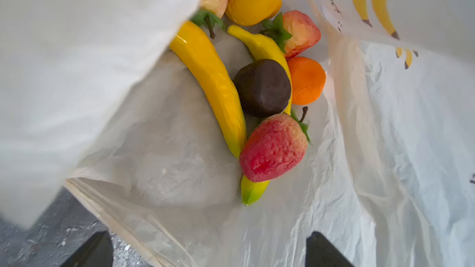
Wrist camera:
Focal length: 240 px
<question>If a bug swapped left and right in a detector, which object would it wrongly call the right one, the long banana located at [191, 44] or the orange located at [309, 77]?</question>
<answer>The long banana.</answer>
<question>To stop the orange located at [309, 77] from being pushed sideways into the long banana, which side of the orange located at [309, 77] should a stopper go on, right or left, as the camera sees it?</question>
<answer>Left.</answer>
